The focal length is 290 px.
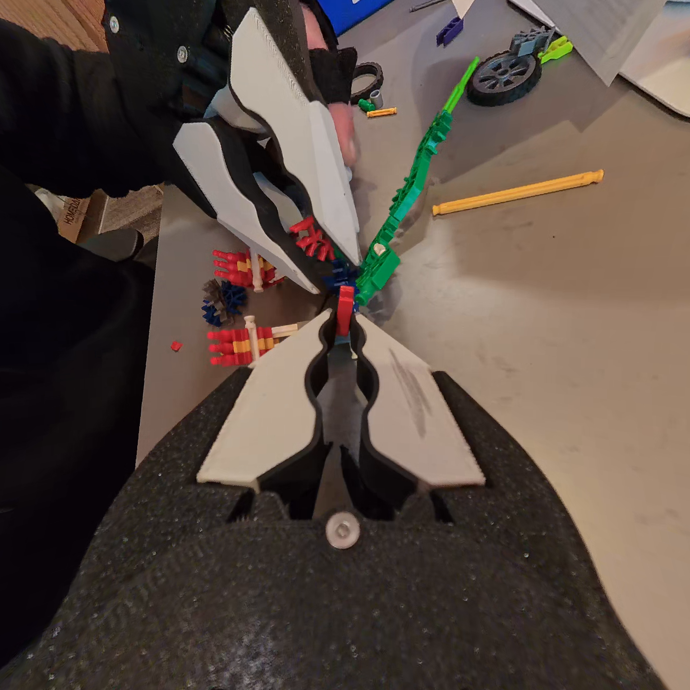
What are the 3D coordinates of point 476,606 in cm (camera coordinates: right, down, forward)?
(2.0, 3.9, 4.3)

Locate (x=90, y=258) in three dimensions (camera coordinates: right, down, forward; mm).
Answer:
(-249, -85, 283)

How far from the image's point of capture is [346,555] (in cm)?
4.8

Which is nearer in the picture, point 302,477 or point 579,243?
point 302,477

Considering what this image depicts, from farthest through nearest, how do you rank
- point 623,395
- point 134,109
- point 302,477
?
point 134,109, point 623,395, point 302,477

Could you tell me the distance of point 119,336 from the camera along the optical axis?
0.26 m

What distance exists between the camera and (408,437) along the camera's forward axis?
0.07 m

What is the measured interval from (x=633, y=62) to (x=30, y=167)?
477 mm

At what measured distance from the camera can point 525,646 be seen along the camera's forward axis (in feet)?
0.13

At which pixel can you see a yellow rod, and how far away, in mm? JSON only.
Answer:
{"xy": [519, 192], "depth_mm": 167}

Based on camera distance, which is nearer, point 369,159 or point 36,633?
point 369,159

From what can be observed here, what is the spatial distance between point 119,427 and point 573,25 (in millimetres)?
407

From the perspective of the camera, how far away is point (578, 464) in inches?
4.74

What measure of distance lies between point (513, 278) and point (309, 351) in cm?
12.3

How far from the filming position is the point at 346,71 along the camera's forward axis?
0.14 metres

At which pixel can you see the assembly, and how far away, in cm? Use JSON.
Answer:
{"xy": [337, 274], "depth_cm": 14.8}

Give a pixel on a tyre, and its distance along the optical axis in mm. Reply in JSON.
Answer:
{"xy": [367, 76], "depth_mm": 267}

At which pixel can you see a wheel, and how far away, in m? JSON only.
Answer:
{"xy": [504, 78], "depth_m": 0.200}

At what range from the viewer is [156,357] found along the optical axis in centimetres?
23.5

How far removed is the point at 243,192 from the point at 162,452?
4.73 inches

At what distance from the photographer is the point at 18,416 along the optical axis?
201 millimetres

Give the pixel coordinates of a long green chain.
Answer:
[406, 194]
